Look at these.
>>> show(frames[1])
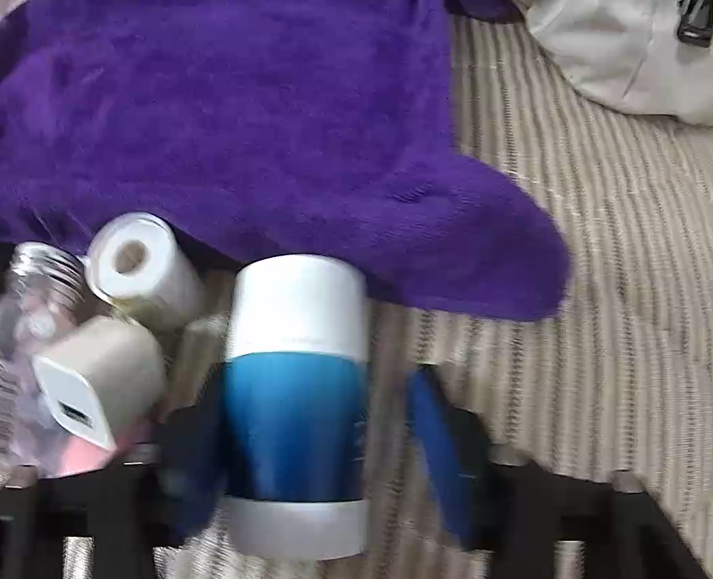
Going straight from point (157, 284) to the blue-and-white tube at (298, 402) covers 52 millimetres.
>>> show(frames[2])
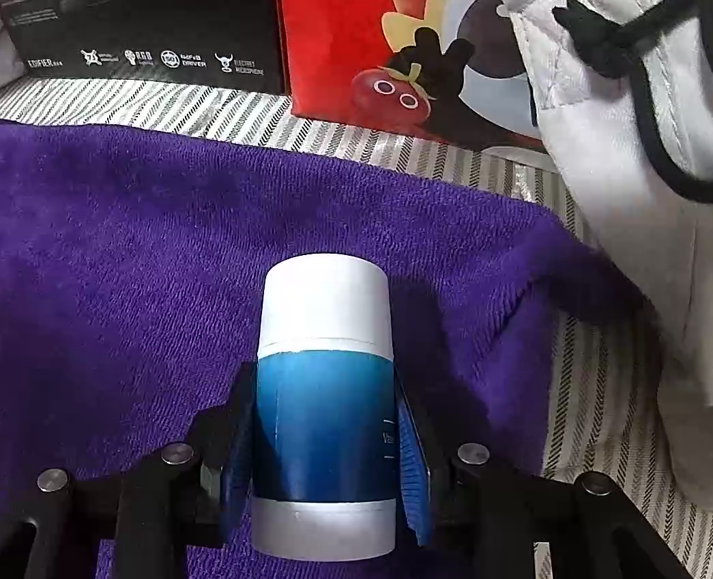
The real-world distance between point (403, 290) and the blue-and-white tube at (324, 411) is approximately 55 millimetres.
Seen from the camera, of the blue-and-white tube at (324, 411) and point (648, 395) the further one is point (648, 395).
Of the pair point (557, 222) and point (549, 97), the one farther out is point (557, 222).
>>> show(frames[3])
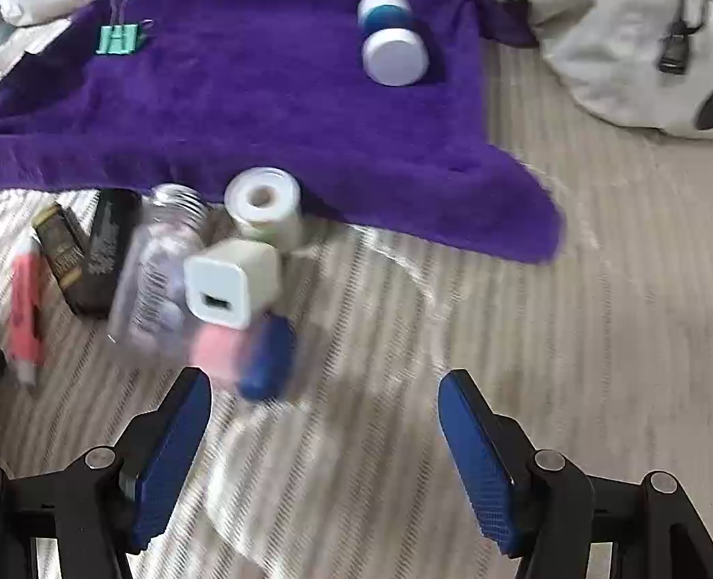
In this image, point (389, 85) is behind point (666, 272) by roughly 45 millimetres.
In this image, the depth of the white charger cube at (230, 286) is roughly 149 millimetres.
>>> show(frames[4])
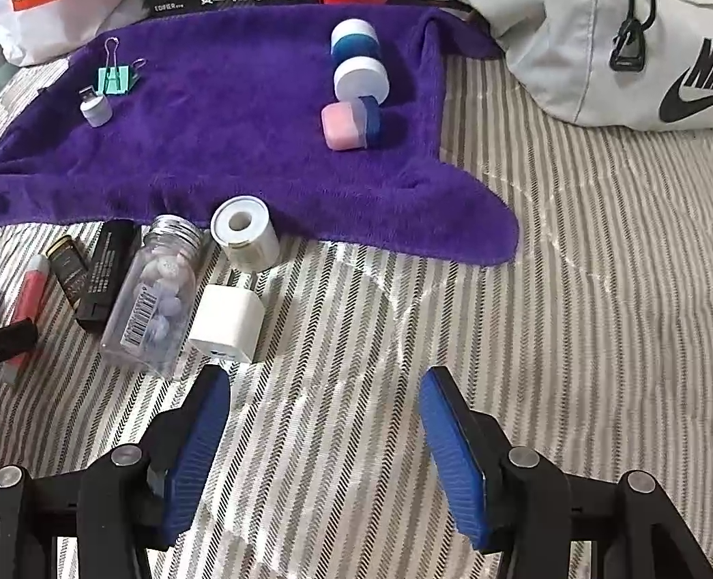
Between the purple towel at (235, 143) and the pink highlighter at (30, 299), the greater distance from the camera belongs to the purple towel.
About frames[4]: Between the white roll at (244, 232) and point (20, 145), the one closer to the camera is the white roll at (244, 232).
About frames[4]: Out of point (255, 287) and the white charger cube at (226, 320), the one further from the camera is point (255, 287).
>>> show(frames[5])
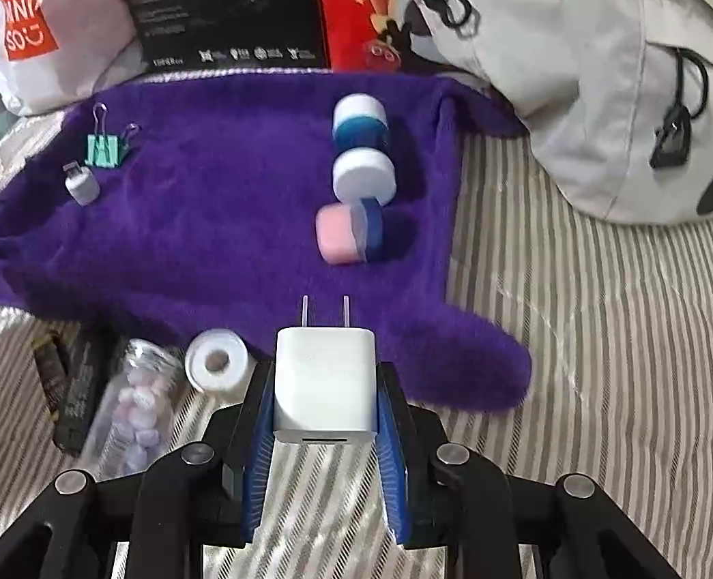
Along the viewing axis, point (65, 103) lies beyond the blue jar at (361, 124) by 134 millimetres.
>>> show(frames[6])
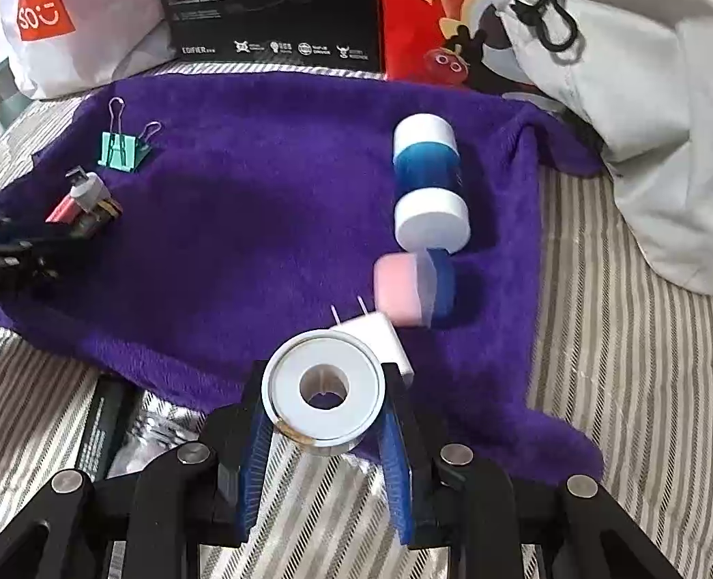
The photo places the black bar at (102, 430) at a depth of 162 millimetres.
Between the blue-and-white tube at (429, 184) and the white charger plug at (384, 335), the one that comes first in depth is the white charger plug.
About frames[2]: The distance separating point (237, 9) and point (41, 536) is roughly 197 millimetres.
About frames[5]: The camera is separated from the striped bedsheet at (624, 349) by 192 millimetres.
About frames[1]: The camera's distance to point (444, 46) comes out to 149 millimetres.
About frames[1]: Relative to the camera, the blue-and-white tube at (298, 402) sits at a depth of 91 millimetres.
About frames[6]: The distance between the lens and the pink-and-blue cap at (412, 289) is 179 millimetres.
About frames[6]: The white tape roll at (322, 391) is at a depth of 107 millimetres.
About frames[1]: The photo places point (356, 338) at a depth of 105 millimetres.
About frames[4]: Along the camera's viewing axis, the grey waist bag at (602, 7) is 176 millimetres out.
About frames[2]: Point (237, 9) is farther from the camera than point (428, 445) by 68 millimetres.
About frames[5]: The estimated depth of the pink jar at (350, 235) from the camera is 216 millimetres.
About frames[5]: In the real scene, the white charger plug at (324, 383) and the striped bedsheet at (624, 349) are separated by 177 millimetres, point to point.
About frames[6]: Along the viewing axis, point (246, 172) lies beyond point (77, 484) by 191 millimetres.
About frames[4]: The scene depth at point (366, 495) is 163 millimetres.
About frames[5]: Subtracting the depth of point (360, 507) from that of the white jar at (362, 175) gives 60 millimetres.
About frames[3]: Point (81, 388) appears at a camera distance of 158 millimetres.
